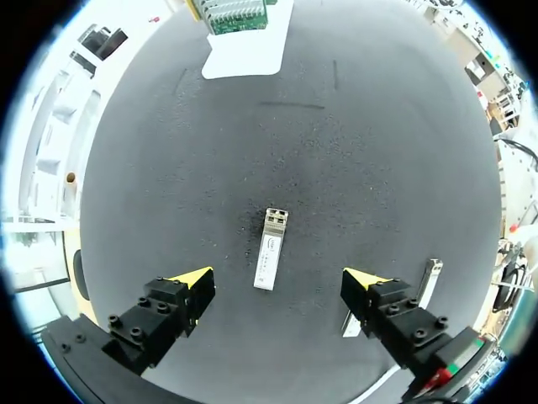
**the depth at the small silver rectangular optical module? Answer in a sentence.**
In this image, the depth of the small silver rectangular optical module is roughly 11.7 centimeters.

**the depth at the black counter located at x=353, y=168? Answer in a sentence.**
In this image, the depth of the black counter is roughly 12.3 centimeters.

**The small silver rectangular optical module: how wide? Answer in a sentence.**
In reality, the small silver rectangular optical module is 1.4 centimeters wide.

